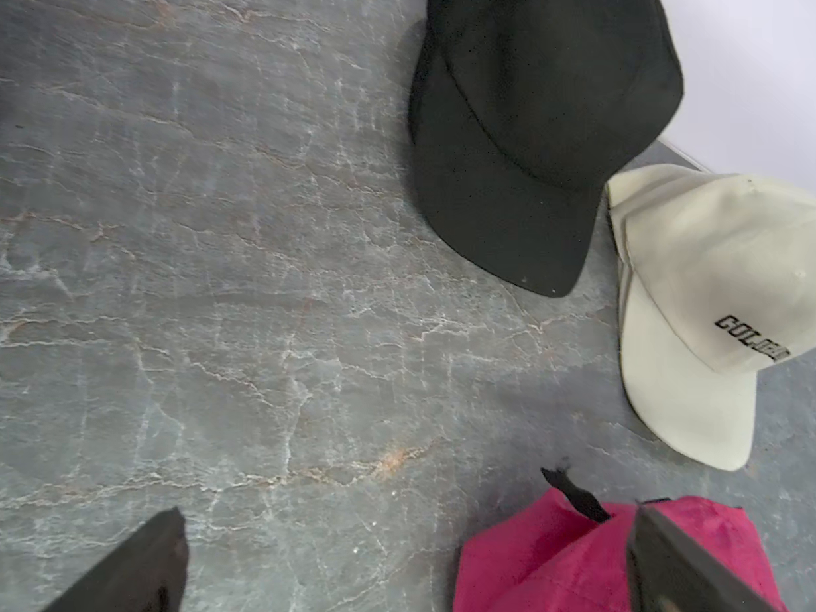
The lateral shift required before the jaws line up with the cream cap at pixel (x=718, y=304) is 26 cm right.
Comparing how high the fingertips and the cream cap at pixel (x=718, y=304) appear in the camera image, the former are lower.
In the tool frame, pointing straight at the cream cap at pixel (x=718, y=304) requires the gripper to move down.
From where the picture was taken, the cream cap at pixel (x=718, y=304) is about 36 cm away.
